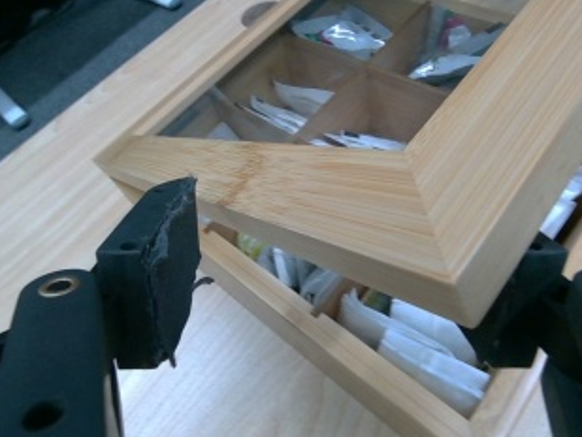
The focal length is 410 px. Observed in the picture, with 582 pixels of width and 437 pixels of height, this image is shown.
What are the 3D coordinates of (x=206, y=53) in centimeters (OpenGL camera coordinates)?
(-8.5, 16.6, -40.9)

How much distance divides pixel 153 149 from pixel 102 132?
7.70 inches

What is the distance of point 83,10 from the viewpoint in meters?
1.835

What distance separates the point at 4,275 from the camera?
0.996ft

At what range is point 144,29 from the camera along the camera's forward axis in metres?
1.674

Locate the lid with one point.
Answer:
(451, 151)

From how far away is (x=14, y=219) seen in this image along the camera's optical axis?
33.3cm

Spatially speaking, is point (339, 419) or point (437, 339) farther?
point (339, 419)

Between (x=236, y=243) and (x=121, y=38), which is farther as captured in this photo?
(x=121, y=38)

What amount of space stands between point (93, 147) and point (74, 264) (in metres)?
0.118

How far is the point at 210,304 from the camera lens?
26.5 centimetres

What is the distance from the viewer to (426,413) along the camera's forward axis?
0.482ft

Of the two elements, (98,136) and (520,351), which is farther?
(98,136)

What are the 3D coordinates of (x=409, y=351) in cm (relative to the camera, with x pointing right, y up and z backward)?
(4.6, -5.2, -16.1)

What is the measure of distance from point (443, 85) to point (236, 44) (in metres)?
0.137

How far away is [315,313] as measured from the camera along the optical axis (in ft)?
0.566

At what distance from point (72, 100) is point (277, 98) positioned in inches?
58.55

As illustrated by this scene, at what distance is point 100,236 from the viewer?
0.309 meters
